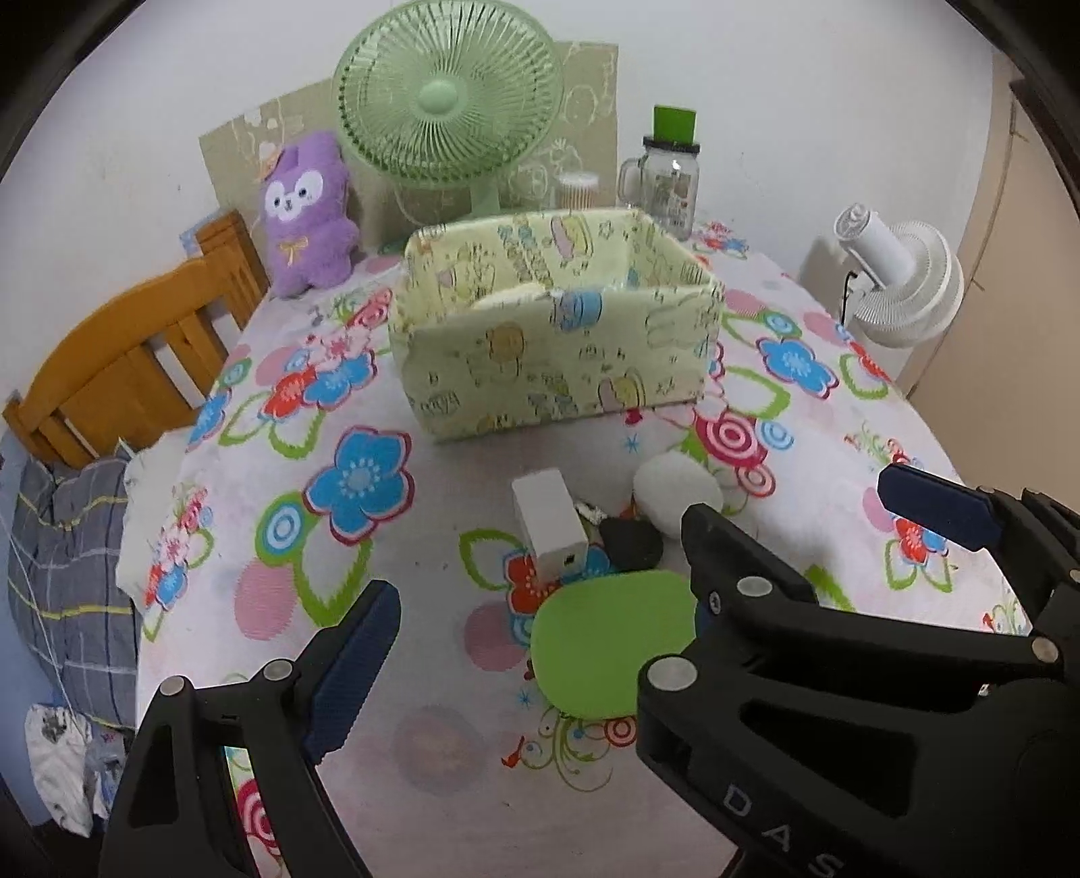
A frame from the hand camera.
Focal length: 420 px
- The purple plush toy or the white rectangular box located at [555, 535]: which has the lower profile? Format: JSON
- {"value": "white rectangular box"}
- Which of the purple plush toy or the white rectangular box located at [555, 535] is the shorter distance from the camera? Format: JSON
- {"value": "white rectangular box"}
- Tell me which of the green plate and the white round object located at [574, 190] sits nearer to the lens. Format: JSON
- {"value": "green plate"}
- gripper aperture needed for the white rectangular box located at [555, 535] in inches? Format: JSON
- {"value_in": 1.1}
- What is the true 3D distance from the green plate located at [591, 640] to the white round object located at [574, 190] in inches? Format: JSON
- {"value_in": 20.3}
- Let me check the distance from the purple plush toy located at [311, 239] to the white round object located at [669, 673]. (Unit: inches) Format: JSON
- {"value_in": 21.8}
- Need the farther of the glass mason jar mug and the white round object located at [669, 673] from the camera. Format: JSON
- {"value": "glass mason jar mug"}
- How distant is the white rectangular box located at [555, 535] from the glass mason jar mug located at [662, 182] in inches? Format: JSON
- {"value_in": 17.9}
